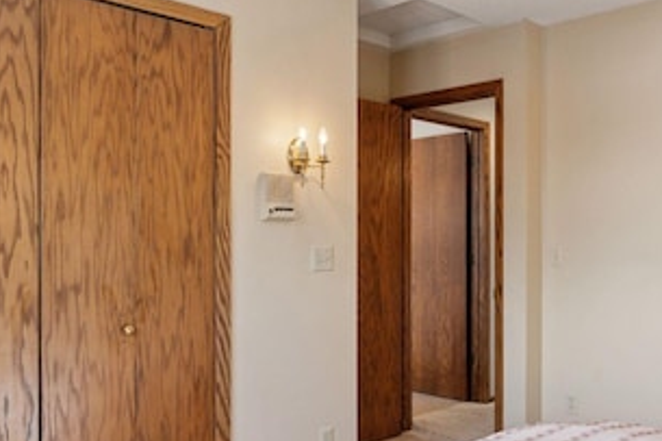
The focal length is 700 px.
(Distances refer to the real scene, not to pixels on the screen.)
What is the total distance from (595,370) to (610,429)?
5.49 feet

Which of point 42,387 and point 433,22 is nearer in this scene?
point 42,387

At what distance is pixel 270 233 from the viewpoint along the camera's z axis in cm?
318

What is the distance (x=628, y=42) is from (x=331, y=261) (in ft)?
6.66

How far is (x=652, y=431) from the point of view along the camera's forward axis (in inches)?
83.7

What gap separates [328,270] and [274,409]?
68 cm

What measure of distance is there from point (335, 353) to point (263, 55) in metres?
1.40

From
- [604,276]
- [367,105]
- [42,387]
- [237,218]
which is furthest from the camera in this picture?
[367,105]

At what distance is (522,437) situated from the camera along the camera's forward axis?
82.8 inches

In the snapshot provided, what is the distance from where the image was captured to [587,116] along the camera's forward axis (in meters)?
3.87

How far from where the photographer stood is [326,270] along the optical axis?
337cm

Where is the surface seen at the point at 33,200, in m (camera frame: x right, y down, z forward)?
(-0.97, -0.06, 2.60)

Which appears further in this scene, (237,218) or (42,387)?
(237,218)

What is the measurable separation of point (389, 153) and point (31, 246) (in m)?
2.62

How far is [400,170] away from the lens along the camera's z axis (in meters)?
4.80

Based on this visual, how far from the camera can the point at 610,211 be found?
3721mm

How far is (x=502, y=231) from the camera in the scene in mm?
4114

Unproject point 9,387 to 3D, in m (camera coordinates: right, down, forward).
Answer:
(-1.03, 0.56, 2.53)

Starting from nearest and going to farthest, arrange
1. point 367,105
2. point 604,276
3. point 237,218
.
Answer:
point 237,218, point 604,276, point 367,105

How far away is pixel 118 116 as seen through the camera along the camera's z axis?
279 cm

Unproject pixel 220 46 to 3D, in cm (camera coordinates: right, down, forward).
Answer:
(-43, -71, 305)

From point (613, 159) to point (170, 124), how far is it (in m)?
2.33
